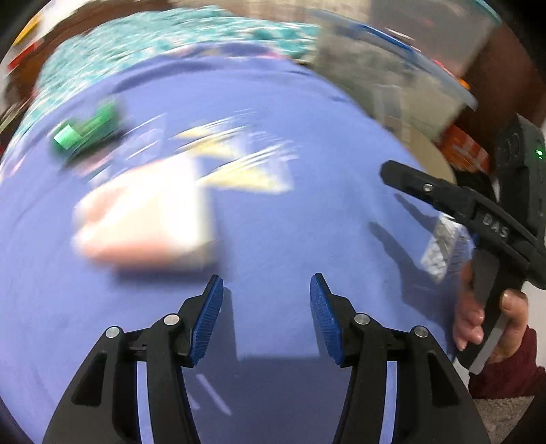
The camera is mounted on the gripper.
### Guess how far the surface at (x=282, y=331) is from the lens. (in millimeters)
123 mm

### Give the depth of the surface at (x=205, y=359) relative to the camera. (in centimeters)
10.7 cm

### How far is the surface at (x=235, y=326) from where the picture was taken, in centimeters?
12.1 cm

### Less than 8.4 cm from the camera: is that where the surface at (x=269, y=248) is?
No

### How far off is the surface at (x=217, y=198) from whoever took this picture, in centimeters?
16.5 cm

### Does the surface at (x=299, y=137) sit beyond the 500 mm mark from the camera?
No

